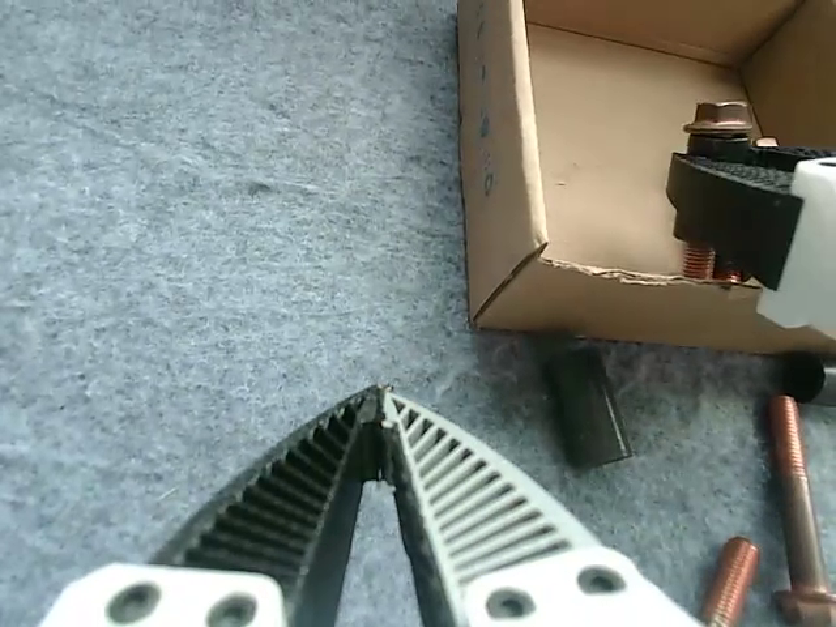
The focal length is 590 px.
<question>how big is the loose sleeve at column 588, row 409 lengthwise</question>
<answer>Around 1.5 in, longest side.</answer>
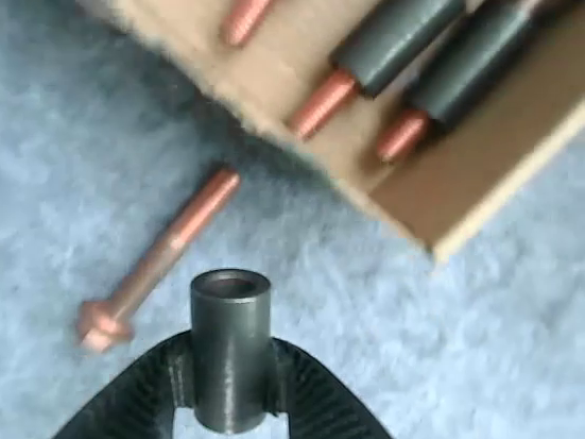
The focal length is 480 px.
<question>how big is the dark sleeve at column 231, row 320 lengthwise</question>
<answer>Around 1.5 in, longest side.</answer>
